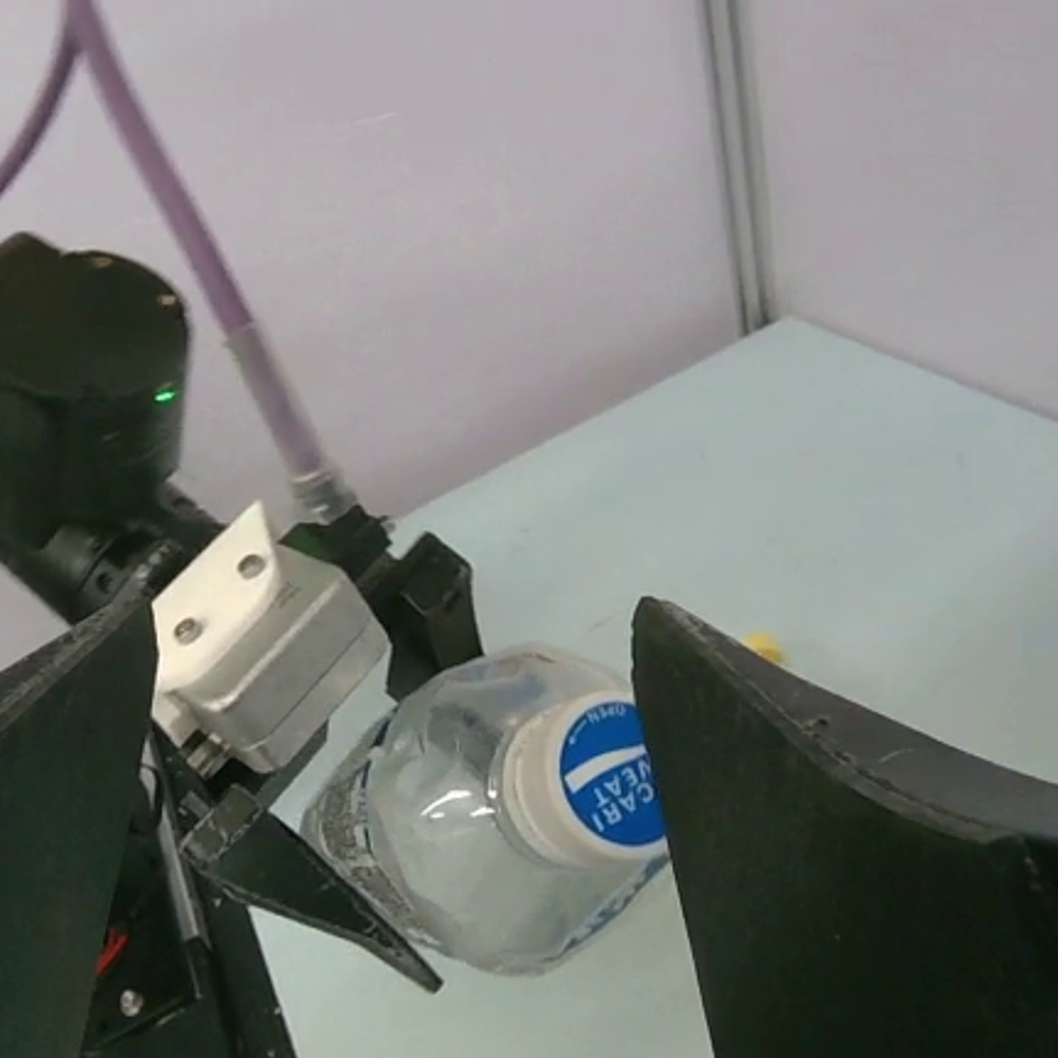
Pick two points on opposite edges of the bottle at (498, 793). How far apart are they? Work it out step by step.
Real size ~ 6.2 cm
Edge pixels: (403, 702), (619, 909)
Apparent size = sqrt((619 - 403)**2 + (909 - 702)**2) = 299 px
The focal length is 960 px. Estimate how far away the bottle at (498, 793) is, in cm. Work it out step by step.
Distance = focal length * real size / apparent size = 960 * 6.2 / 299 = 19.9 cm
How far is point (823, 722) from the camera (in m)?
0.094
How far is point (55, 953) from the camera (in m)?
0.107
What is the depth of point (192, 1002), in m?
0.572
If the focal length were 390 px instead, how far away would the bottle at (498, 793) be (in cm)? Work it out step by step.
Distance = focal length * real size / apparent size = 390 * 6.2 / 299 = 8.1 cm
